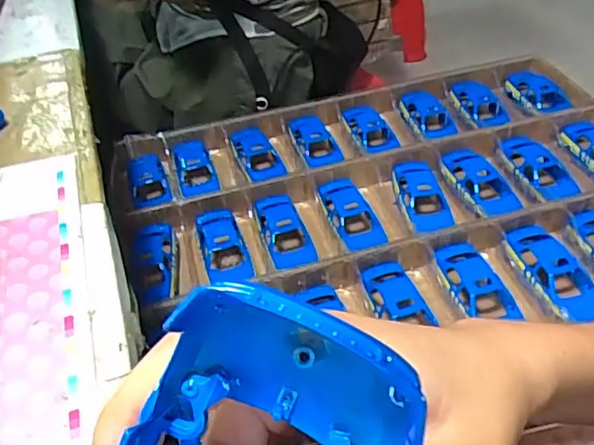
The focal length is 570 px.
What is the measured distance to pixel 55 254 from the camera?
1.124 ft

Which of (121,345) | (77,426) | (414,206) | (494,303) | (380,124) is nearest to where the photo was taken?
(77,426)

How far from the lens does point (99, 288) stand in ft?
1.059

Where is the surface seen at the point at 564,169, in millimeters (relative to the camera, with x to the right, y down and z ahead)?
(321, -63, 689)

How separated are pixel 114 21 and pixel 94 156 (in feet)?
1.909

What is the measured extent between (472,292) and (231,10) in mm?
513

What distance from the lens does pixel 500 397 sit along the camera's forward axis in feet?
0.520

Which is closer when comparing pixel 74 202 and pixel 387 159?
pixel 74 202

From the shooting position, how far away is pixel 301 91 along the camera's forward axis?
886mm

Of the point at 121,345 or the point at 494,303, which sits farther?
the point at 494,303

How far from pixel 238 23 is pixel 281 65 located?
86 mm

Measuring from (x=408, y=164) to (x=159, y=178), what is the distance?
0.308 meters

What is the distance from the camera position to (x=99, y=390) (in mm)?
274

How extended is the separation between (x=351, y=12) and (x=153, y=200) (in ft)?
2.497

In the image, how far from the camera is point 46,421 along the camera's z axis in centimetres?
26.4

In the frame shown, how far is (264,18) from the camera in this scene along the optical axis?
82.0 cm

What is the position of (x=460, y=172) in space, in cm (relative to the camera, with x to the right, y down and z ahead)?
(20.1, -6.2, 70.5)

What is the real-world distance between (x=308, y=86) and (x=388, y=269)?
16.07 inches

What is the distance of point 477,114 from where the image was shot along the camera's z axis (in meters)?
0.800

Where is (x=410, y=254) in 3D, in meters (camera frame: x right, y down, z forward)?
(0.123, 0.034, 0.623)

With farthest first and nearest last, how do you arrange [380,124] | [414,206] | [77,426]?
[380,124] > [414,206] > [77,426]

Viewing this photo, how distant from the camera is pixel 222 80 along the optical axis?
0.833m

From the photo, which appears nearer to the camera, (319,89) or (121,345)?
(121,345)
